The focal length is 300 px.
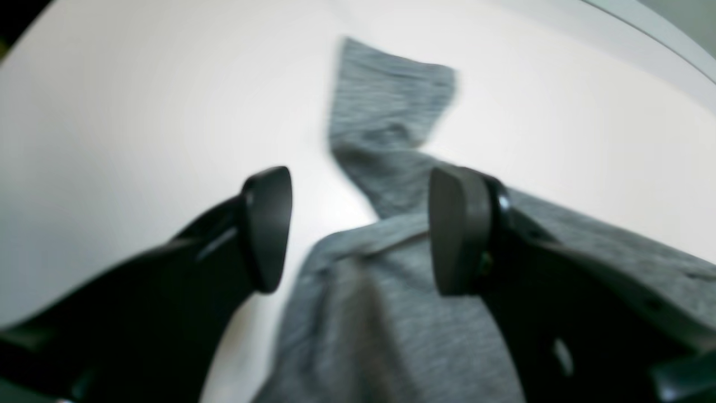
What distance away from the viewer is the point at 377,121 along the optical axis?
21.7 cm

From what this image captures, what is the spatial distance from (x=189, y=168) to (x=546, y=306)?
201 millimetres

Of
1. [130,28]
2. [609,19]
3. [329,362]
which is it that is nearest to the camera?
[329,362]

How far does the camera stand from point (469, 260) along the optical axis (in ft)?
0.277

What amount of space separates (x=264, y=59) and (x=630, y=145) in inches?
12.16

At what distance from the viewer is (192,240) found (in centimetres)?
7.1

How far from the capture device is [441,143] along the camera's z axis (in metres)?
0.226

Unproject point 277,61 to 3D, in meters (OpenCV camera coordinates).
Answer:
(-0.067, -0.111, 0.234)

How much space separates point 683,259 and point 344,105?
0.274 metres

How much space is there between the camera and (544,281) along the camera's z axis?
6.7cm

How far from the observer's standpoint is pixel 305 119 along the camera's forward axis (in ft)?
0.713

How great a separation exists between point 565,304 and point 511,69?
0.263 meters

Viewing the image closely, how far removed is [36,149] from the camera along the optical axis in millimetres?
183

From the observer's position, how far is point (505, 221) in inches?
3.08

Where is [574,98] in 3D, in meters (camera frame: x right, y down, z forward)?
(0.184, -0.093, 0.265)

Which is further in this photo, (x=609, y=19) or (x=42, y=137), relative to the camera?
(x=609, y=19)

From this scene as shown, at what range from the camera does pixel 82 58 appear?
21.2 centimetres

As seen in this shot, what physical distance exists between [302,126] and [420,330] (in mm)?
154

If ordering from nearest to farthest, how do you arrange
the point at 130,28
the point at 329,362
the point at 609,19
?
the point at 329,362
the point at 130,28
the point at 609,19

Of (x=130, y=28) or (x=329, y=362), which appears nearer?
(x=329, y=362)

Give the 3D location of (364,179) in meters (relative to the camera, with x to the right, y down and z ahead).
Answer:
(0.000, -0.017, 0.205)

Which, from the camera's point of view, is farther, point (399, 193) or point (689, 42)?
point (689, 42)

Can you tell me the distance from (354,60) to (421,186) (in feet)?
0.396
